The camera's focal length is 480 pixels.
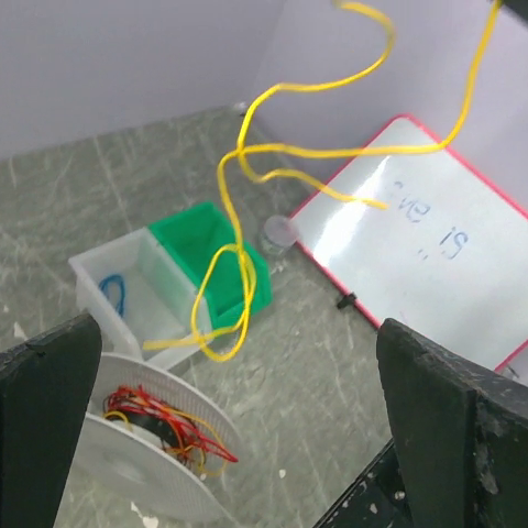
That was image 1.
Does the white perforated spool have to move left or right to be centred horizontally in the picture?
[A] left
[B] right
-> [B] right
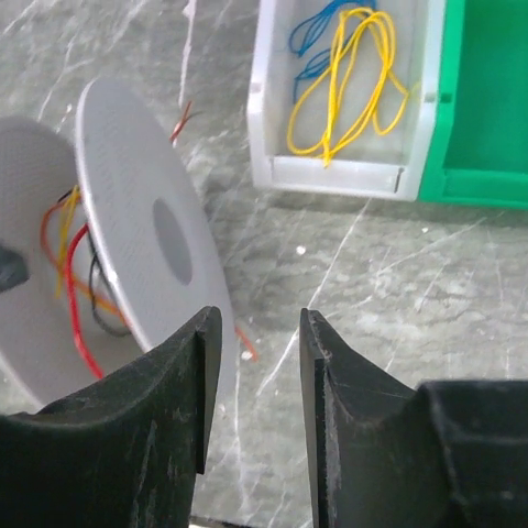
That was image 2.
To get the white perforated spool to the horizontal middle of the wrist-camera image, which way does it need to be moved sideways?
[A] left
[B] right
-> [B] right
